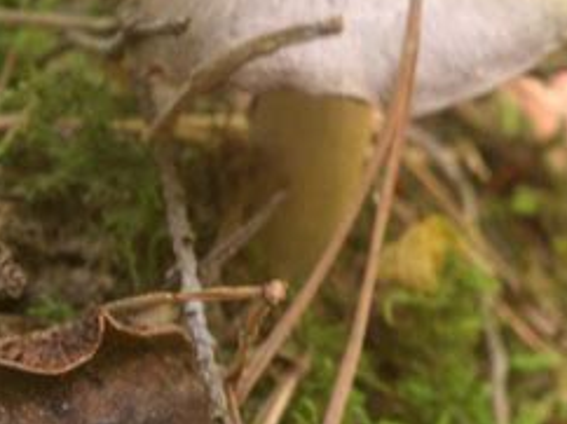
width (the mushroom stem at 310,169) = 1.5 cm
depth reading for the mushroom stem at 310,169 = 24.5 cm
